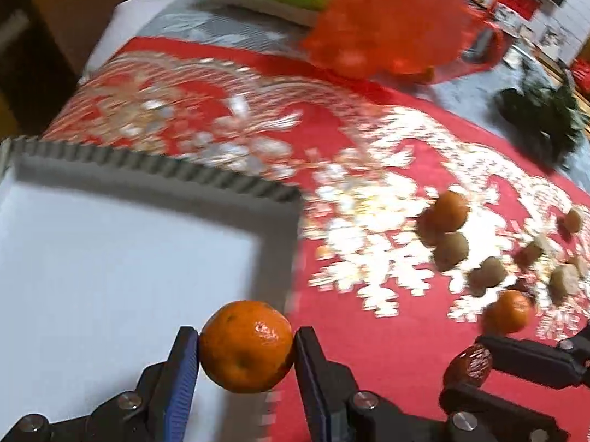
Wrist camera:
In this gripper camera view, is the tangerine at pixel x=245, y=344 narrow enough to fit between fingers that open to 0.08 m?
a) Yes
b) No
a
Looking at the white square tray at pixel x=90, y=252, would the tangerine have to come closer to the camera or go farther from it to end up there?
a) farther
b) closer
a
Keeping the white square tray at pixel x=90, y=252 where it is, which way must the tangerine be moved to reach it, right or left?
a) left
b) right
a
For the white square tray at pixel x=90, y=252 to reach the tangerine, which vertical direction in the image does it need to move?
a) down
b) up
a
